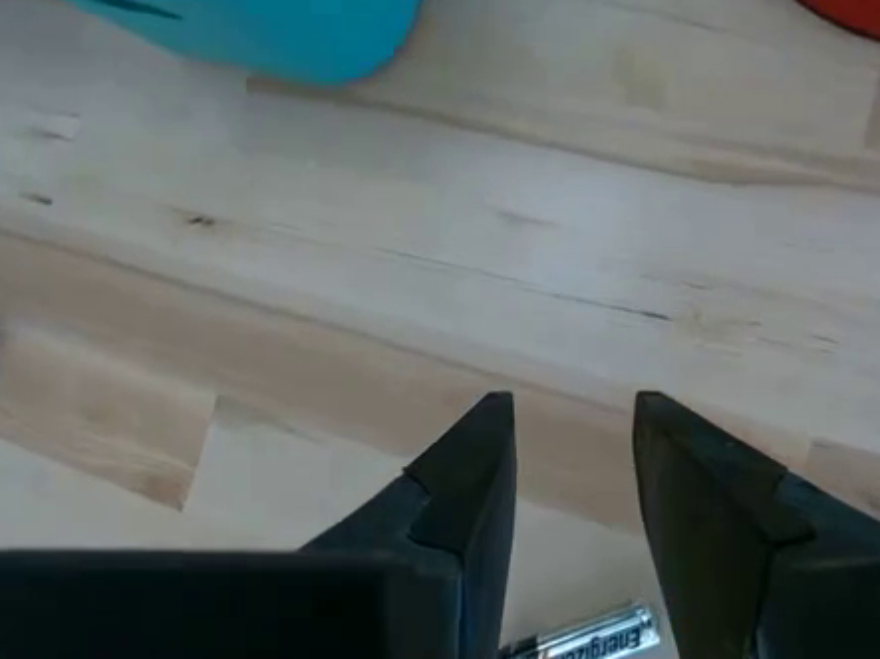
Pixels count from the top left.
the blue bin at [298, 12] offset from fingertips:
left by 6.7 cm, up by 7.1 cm, forward by 9.5 cm
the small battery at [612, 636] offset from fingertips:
right by 1.9 cm, down by 9.4 cm, forward by 4.4 cm
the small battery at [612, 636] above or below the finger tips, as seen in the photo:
below
